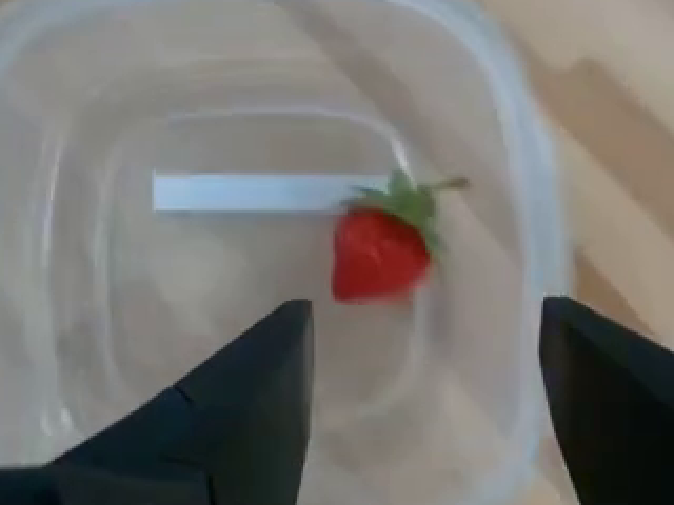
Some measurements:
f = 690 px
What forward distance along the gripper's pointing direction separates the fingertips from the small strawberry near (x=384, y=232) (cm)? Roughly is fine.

9

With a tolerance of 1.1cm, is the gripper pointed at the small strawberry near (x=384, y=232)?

No

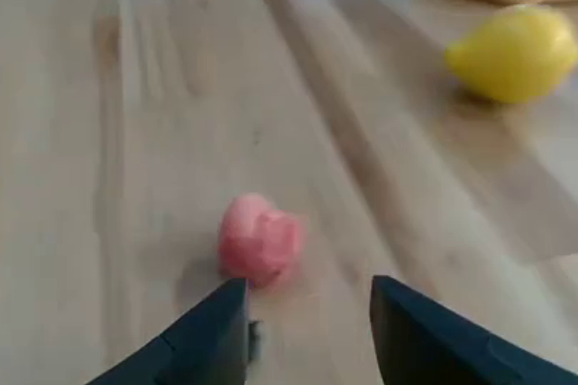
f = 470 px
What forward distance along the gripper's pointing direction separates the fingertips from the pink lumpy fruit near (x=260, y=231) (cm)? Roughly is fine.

4

